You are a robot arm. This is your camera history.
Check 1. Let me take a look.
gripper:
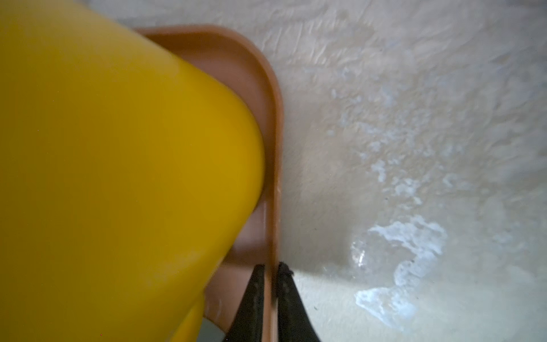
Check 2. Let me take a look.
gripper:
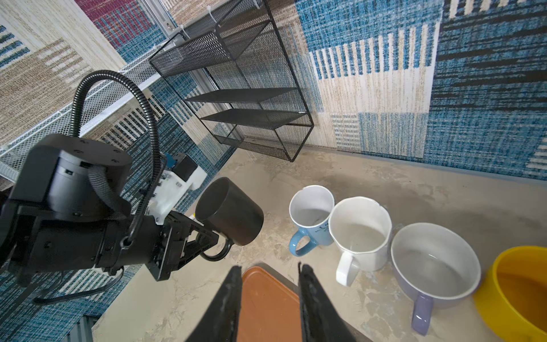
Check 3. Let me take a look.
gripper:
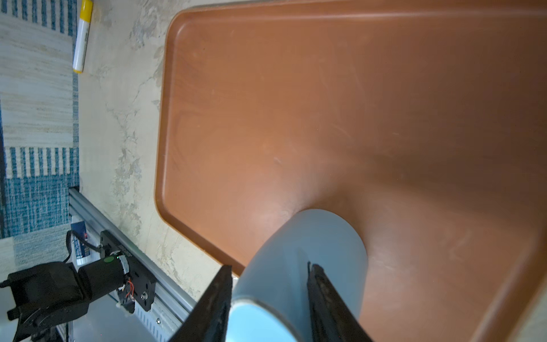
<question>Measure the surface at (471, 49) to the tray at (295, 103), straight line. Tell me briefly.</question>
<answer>Roughly 121mm in a straight line.</answer>
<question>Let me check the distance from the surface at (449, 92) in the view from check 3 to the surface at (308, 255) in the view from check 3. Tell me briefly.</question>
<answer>~138mm</answer>
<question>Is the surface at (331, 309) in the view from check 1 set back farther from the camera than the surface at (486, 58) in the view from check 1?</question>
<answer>yes</answer>
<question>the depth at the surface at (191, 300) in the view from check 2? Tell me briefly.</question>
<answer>445mm.</answer>
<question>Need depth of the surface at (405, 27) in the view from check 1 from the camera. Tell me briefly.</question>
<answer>Close to 79mm.</answer>
